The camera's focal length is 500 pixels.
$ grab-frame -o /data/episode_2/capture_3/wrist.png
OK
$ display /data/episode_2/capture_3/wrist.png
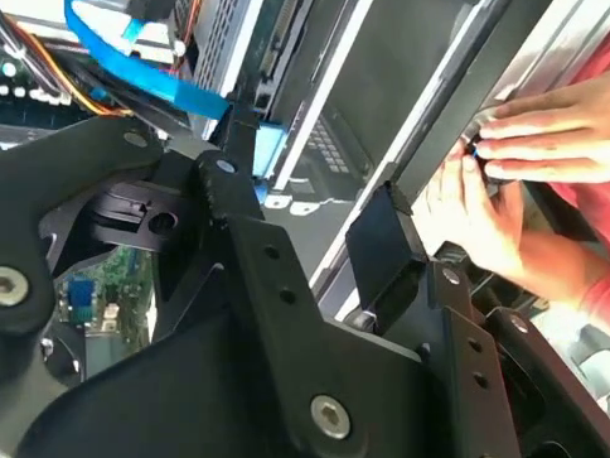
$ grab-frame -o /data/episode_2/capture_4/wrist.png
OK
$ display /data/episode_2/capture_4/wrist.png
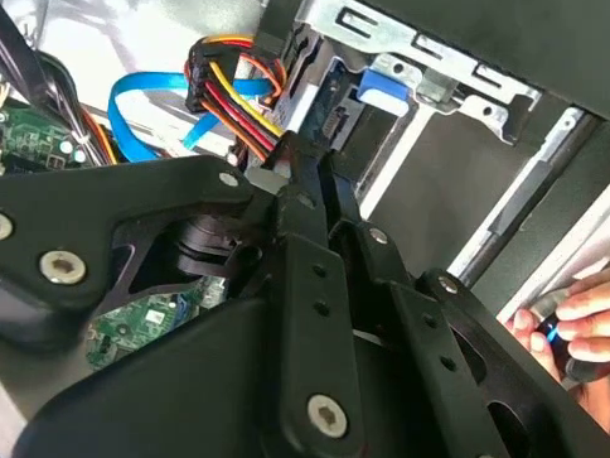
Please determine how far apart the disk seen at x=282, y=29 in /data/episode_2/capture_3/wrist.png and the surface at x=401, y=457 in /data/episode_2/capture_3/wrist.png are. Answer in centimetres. 15.8 centimeters
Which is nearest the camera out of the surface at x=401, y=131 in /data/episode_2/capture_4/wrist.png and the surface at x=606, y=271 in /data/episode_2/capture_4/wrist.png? The surface at x=401, y=131 in /data/episode_2/capture_4/wrist.png
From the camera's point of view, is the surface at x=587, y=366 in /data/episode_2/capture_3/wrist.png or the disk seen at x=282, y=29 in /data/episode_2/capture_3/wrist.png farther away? The surface at x=587, y=366 in /data/episode_2/capture_3/wrist.png
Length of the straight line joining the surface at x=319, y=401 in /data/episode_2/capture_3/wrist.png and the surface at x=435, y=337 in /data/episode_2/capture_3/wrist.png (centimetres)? 3.8 centimeters
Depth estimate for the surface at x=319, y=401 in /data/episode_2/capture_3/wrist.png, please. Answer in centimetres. 6.5 centimeters
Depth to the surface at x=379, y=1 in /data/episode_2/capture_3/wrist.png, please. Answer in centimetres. 27.3 centimeters
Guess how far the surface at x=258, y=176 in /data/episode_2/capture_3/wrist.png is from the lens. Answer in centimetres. 23.1 centimeters
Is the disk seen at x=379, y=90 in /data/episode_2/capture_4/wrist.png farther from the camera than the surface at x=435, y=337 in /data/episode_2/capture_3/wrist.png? Yes
